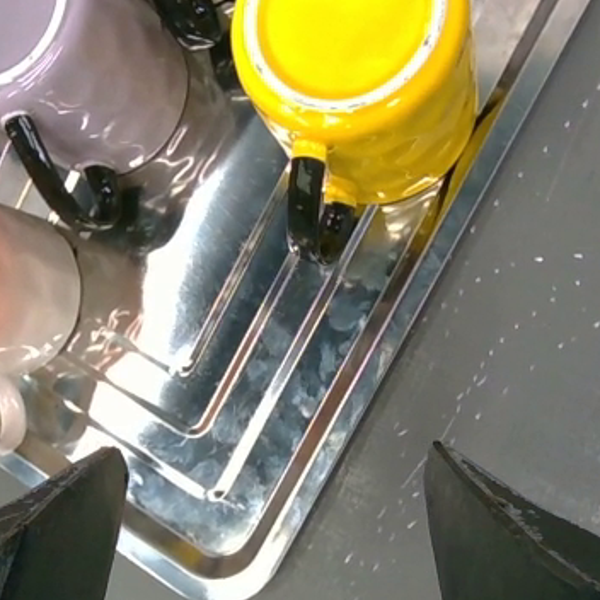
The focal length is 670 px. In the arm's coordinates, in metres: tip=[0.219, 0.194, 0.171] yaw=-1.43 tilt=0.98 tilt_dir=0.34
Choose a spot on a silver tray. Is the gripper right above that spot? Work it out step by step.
Silver tray: at (229, 360)
Spot straight below the gripper: (376, 441)
Offset right in the image: about -0.070 m
Offset up in the image: about 0.038 m
Image right, in the arm's axes = (cos(yaw), sin(yaw)) = (cos(-1.43), sin(-1.43)) = (0.140, -0.990)
Image up, in the arm's axes = (-sin(yaw), cos(yaw)) = (0.990, 0.140)
Move = offset right * image right + offset up * image up = -0.070 * (0.140, -0.990) + 0.038 * (0.990, 0.140) = (0.028, 0.075) m
Target = tip + move = (0.219, 0.194) + (0.028, 0.075) = (0.247, 0.269) m
Length of the move = sqrt(0.028^2 + 0.075^2) = 0.080 m
Lined up (within 0.02 m)? 0.080 >= 0.02, so no
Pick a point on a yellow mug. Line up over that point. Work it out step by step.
Yellow mug: at (350, 45)
Spot straight below the gripper: (376, 441)
Offset right in the image: about 0.005 m (as if seen from straight overhead; perspective puts the point's pixel left of the landing spot)
Offset up in the image: about 0.136 m
Image right, in the arm's axes = (cos(yaw), sin(yaw)) = (cos(-1.43), sin(-1.43)) = (0.140, -0.990)
Image up, in the arm's axes = (-sin(yaw), cos(yaw)) = (0.990, 0.140)
Move = offset right * image right + offset up * image up = 0.005 * (0.140, -0.990) + 0.136 * (0.990, 0.140) = (0.135, 0.014) m
Target = tip + move = (0.219, 0.194) + (0.135, 0.014) = (0.354, 0.208) m
Length of the move = sqrt(0.135^2 + 0.014^2) = 0.136 m
Lined up already (within 0.02 m)? 0.136 >= 0.02, so no
